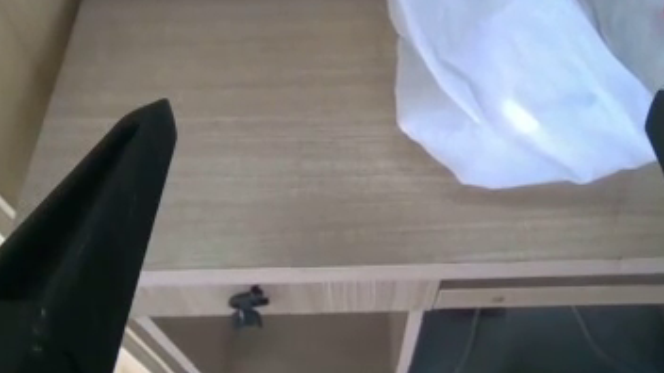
The distance between the lens and the spot at (649, 217) is 17.1 inches.
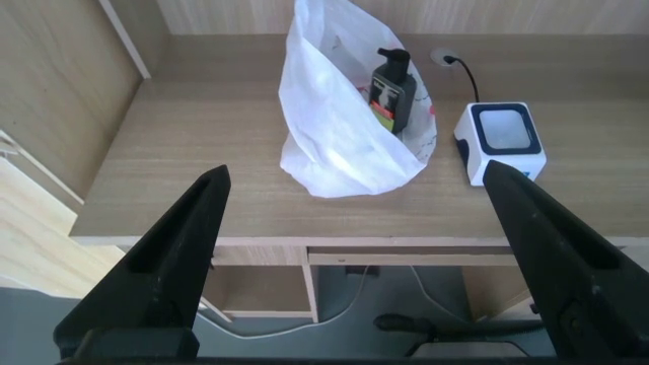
The distance between the lens and the spot at (448, 196) is 18.2 inches.
